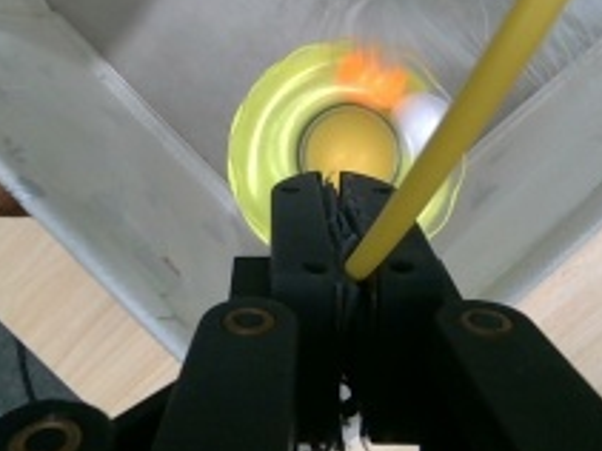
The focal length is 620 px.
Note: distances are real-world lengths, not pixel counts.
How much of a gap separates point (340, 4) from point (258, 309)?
328 millimetres

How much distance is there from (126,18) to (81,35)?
0.107 feet

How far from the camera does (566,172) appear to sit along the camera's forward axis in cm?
25.3

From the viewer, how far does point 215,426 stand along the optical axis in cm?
5.8

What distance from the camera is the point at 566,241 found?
200mm

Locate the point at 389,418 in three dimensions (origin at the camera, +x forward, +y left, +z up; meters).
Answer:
(0.088, -0.012, -0.027)

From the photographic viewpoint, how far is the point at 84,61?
38.3 cm

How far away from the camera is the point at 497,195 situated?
0.986 ft

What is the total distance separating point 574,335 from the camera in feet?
1.343

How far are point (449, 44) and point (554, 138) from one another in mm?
94

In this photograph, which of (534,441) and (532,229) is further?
(532,229)

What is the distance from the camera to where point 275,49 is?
37.9cm

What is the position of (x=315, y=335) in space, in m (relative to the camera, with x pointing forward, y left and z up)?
(0.087, -0.002, -0.015)

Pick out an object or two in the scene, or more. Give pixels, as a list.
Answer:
- yellow disc (343, 144)
- thin yellow rod (506, 52)

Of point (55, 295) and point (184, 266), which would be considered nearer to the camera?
point (184, 266)

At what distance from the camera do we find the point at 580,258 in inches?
15.65

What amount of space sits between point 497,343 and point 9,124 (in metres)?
0.227
